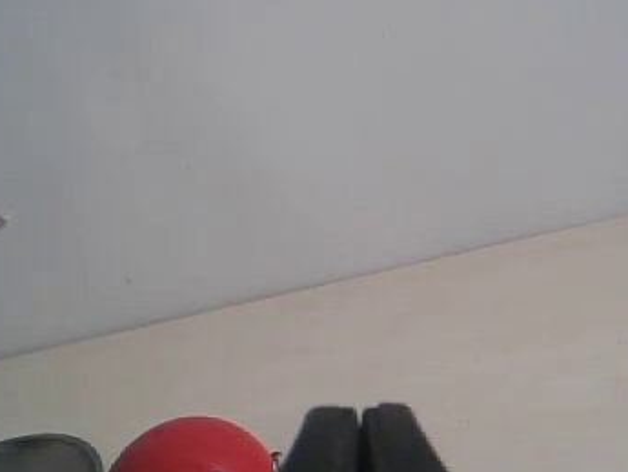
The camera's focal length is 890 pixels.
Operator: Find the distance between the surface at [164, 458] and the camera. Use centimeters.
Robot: about 44.4 cm
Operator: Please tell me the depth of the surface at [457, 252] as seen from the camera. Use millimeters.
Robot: about 698 mm
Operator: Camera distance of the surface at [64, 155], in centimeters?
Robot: about 71.8 cm
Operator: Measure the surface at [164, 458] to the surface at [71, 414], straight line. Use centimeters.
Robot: about 25.2 cm
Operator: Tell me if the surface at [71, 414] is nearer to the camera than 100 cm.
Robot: yes
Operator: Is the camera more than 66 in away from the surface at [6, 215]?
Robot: no
